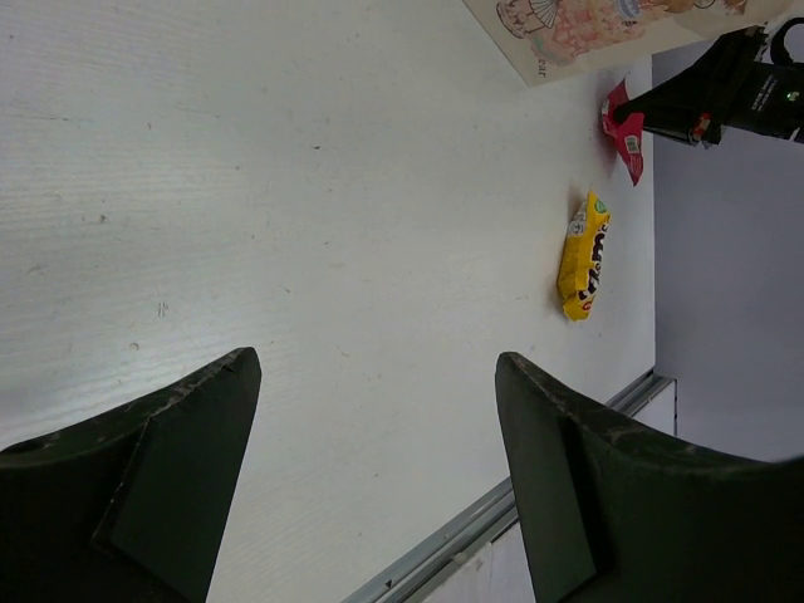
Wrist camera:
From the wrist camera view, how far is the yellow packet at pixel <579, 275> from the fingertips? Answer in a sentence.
Measured at the fingertips, my distance to the yellow packet at pixel <579, 275> is 362 mm.
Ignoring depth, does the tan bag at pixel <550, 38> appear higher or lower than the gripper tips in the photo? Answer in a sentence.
In the photo, the tan bag at pixel <550, 38> appears higher than the gripper tips.
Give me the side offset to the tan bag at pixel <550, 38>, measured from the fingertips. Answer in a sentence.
Measured left/right from the fingertips, the tan bag at pixel <550, 38> sits 124 mm right.
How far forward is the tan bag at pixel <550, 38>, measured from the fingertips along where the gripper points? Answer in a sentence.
In the pointing direction, the distance still to close between the jaws and the tan bag at pixel <550, 38> is 313 mm.
